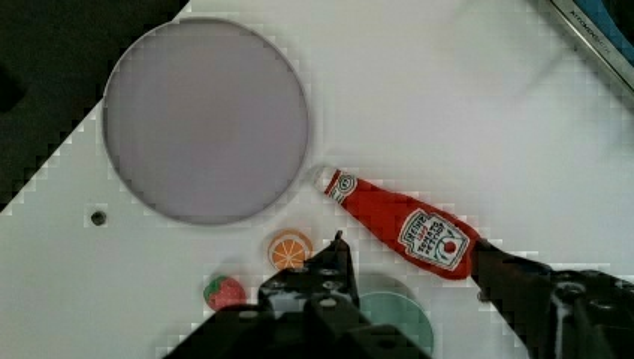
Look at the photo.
how far away is the Ketchup located at (401, 225) from the camera in this shot
Measure in millimeters. 523
What's the 3D distance the Ketchup located at (401, 225) to pixel (408, 157)? Measure in millimeters. 88
How far is pixel (407, 220) from me, looking through this camera? Measure in millimeters. 521
Tell me how far into the scene pixel (335, 302) sits, measured from the camera. Measure in millimeters. 111
Can you tell how far pixel (408, 157) is from the camera? Measure in millimeters. 561
